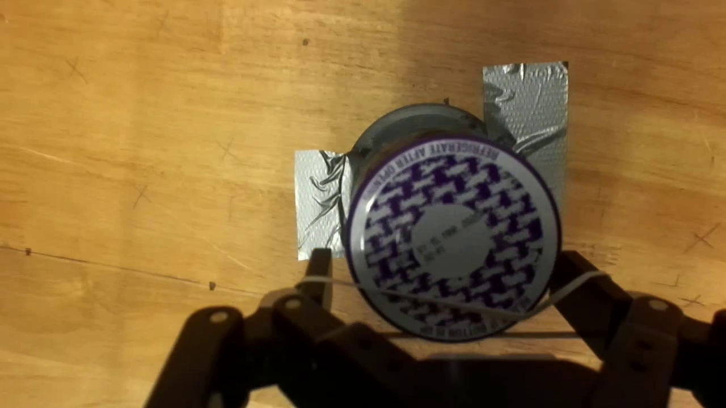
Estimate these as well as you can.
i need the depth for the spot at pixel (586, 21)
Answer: About 23.1 cm.
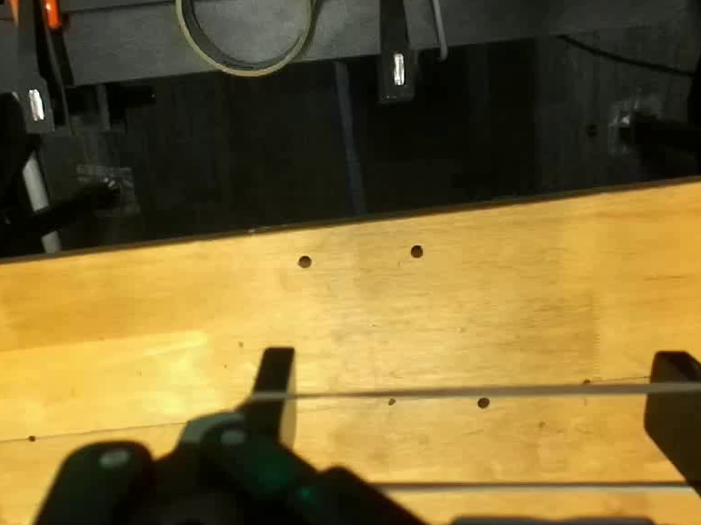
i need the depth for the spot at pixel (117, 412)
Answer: About 51.4 cm.
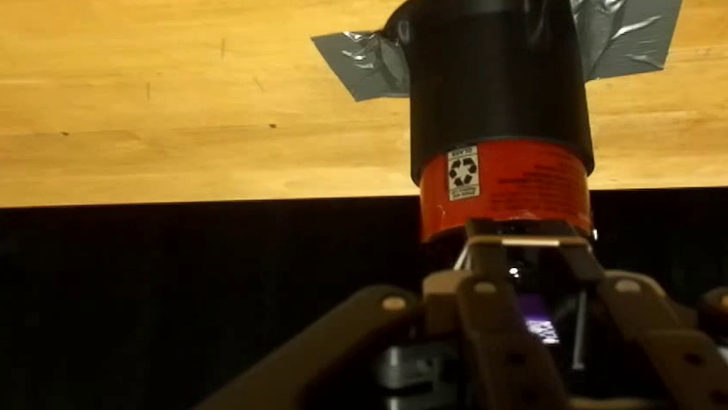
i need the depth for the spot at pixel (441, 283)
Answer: About 13.3 cm.
